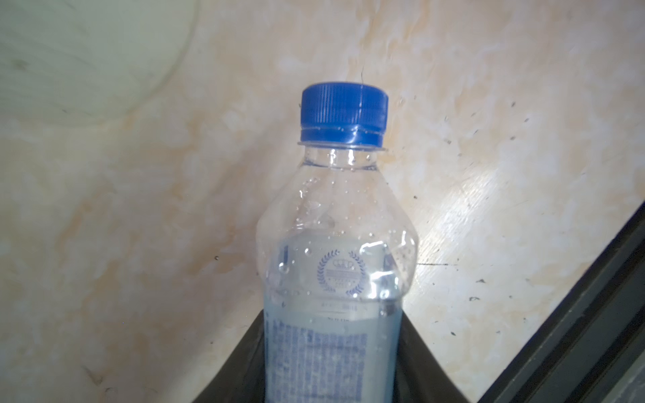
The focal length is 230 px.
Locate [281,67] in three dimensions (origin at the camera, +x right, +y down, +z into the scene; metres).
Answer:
(-0.038, -0.099, 0.191)

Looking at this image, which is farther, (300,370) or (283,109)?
(283,109)

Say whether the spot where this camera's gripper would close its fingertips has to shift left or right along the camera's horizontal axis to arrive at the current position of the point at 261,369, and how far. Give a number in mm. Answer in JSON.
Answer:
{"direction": "left", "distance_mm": 19}

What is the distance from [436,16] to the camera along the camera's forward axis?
186 mm

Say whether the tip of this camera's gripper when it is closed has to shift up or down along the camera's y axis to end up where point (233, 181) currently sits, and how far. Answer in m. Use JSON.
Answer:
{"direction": "up", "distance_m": 0.059}

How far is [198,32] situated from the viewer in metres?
0.20

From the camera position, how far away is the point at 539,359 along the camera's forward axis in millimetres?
175

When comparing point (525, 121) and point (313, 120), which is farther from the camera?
point (525, 121)

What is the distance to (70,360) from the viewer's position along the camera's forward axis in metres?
0.19

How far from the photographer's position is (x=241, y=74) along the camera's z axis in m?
0.19

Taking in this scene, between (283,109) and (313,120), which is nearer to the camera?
(313,120)

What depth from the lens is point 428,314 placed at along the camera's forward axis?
182 millimetres

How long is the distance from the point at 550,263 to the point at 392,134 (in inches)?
6.18

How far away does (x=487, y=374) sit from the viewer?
7.03 inches

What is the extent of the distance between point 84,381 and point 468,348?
32.1 centimetres

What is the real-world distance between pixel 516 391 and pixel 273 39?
12.98 inches

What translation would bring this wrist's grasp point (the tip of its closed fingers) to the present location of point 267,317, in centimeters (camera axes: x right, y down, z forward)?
(-1.8, -1.3, -2.2)

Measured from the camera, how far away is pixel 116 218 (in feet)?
0.64

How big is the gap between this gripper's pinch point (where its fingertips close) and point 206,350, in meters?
0.16

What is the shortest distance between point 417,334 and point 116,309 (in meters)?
0.25

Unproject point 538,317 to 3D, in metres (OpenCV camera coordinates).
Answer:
(0.167, 0.093, 0.178)

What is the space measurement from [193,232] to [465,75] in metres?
0.26

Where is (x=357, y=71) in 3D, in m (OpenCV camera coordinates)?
(0.026, -0.094, 0.188)

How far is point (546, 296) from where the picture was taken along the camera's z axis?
0.18 meters

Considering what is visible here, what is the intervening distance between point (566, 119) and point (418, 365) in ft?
0.74
